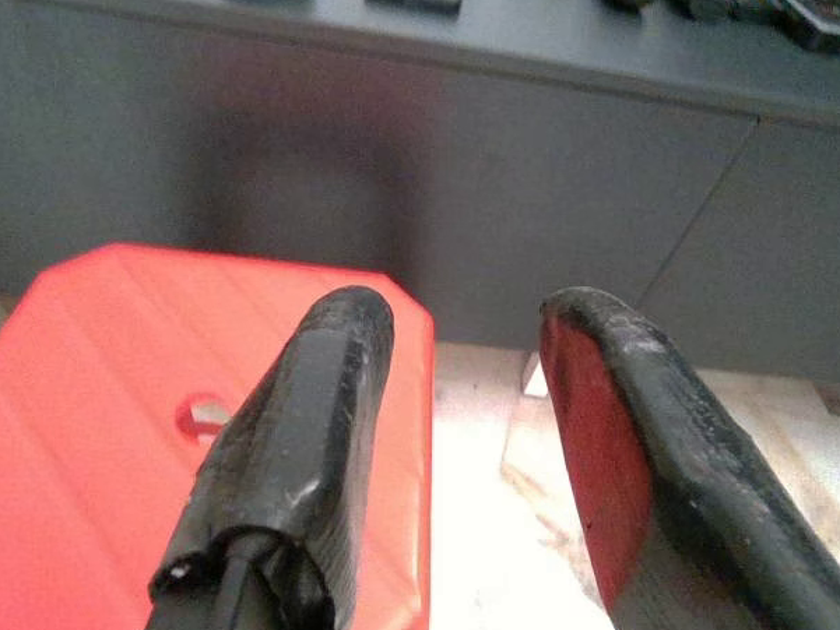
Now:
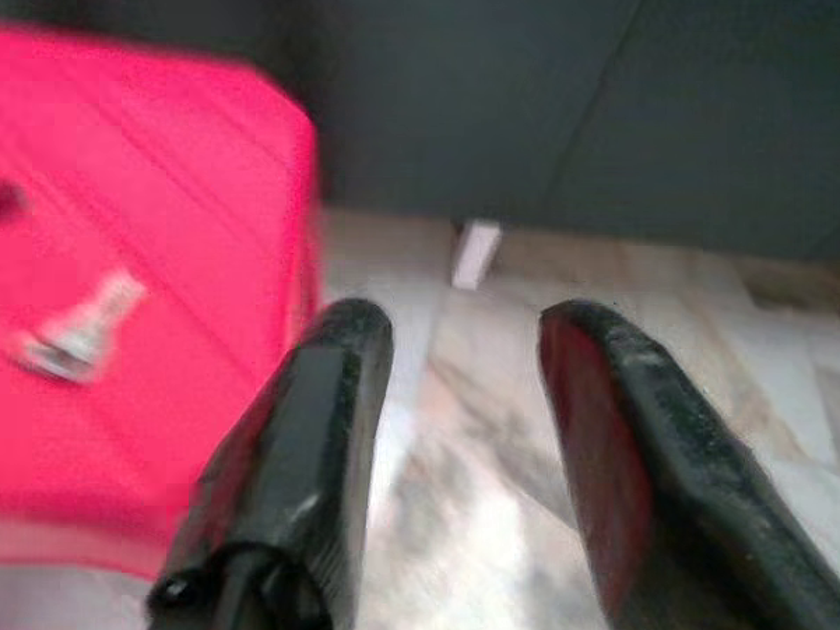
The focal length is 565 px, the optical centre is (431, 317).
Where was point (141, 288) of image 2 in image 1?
hidden
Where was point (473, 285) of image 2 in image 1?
[541, 390]
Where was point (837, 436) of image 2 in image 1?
out of view
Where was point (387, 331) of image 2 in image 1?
on the gripper
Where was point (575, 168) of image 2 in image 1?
[651, 311]
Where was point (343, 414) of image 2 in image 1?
on the gripper
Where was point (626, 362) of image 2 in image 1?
on the gripper
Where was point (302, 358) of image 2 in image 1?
on the gripper
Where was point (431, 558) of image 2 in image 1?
out of view
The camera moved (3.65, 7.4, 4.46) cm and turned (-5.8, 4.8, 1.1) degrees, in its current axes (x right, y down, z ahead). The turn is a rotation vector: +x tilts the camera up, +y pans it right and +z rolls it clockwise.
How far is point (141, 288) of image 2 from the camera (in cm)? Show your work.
Match in image 1: hidden, so can't triangulate
Depth ≈ 24.7 cm
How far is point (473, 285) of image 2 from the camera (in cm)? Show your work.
Match in image 1: (541, 390)
Lens distortion: small
Without the rotation = (541, 390) rotated by (5.8, -4.8, -1.1) degrees = (493, 330)
Parallax in y = 330 - 285 = 45 px
Pixels from centre = 330 - 317 = 13 px
Depth = (focal length · move down - pixels from centre · move ahead) / parallax = (565 · 7.4 - 13 · 4.46) / 45 = (4181 - 57.98) / 45 = 4123.02 / 45 = 91.6 cm
